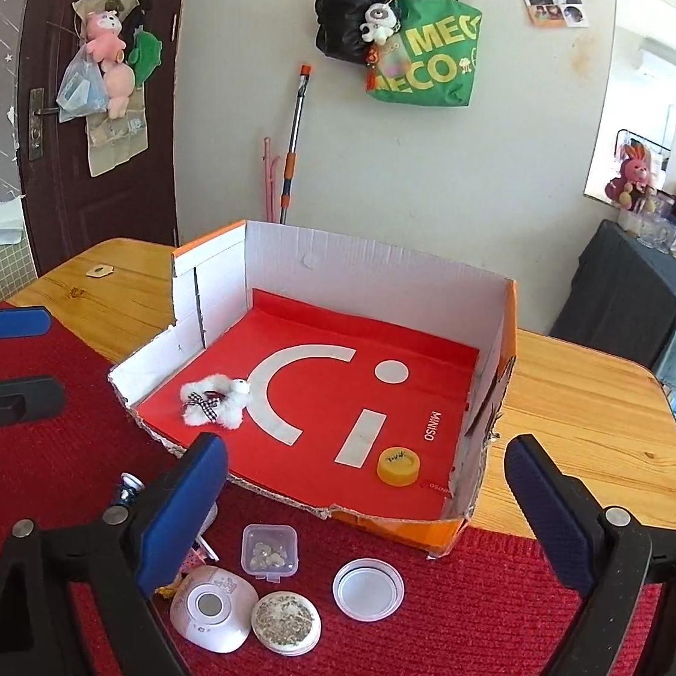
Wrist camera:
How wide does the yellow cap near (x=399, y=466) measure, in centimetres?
Best guess: 2.9 centimetres.
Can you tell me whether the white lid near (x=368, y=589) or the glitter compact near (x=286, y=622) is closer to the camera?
It's the glitter compact.
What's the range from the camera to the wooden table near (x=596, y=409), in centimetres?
34.3 centimetres or so.
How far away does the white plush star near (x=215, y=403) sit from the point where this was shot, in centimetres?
Maybe 26.7 centimetres.
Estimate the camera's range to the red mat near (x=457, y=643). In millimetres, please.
Maybe 156 millimetres.
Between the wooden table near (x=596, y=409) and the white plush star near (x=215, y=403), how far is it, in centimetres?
Around 37.7 centimetres.
